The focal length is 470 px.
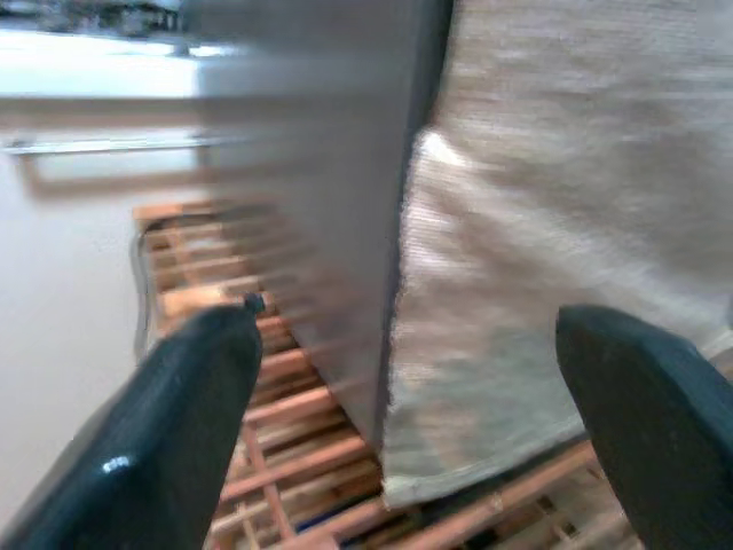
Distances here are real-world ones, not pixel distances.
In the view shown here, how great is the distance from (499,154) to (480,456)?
0.170m

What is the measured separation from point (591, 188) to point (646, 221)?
4.4 centimetres

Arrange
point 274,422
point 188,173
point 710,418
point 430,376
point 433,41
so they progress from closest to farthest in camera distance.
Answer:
point 710,418
point 433,41
point 430,376
point 274,422
point 188,173

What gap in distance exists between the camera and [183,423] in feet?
0.211

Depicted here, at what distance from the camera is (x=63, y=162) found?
1.731 feet

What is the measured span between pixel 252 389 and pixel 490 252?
11.0 cm

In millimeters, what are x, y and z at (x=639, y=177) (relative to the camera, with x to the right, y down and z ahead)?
(104, -38, 181)

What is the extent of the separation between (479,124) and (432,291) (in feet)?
0.206

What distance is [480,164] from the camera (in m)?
0.155

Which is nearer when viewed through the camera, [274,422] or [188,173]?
[274,422]

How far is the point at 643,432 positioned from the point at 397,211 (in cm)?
12.1

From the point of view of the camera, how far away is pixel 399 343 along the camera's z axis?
0.621 feet

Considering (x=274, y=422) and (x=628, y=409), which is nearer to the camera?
(x=628, y=409)

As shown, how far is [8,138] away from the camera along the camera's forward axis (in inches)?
19.44

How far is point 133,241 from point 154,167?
10.4 cm

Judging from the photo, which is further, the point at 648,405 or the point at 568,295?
the point at 568,295

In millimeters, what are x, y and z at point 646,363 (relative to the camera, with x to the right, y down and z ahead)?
(42, 14, 71)

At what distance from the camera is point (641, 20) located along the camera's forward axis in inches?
5.70

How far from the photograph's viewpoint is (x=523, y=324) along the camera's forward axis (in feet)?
0.669

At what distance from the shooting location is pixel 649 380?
2.75 inches

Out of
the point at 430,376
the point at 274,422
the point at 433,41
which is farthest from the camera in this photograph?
the point at 274,422

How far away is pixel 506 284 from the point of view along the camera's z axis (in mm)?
186

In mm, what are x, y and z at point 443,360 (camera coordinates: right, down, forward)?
(31, 37, 200)
